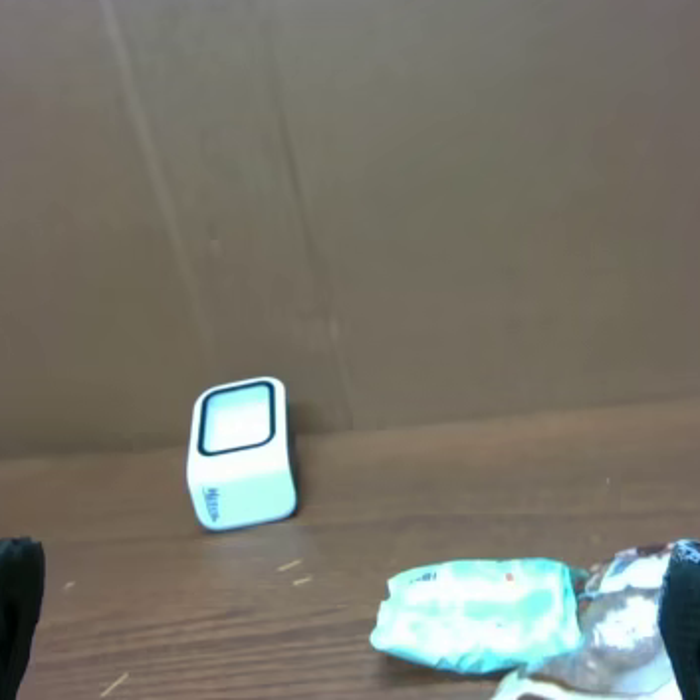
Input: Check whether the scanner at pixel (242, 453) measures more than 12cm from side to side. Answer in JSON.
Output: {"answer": false}
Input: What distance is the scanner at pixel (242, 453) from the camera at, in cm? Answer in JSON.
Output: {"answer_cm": 56.2}
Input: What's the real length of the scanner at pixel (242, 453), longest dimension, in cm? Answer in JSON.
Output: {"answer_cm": 13.9}
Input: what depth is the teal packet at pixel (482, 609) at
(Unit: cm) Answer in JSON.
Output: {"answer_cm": 39.0}
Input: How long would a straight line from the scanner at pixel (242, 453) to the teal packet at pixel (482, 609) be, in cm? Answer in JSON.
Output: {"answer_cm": 25.3}
